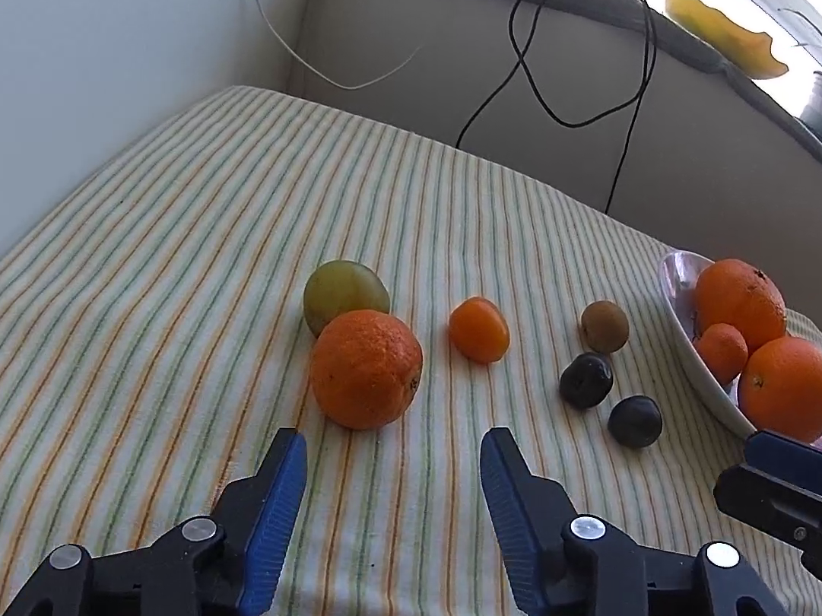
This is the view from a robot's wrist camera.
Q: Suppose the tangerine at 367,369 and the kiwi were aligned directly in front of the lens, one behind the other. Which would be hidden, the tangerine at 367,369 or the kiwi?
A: The kiwi.
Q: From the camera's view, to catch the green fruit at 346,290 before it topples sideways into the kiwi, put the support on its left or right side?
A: Right.
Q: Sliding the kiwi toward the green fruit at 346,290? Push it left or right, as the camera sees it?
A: Left.
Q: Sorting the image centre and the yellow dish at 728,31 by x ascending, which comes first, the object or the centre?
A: The centre.
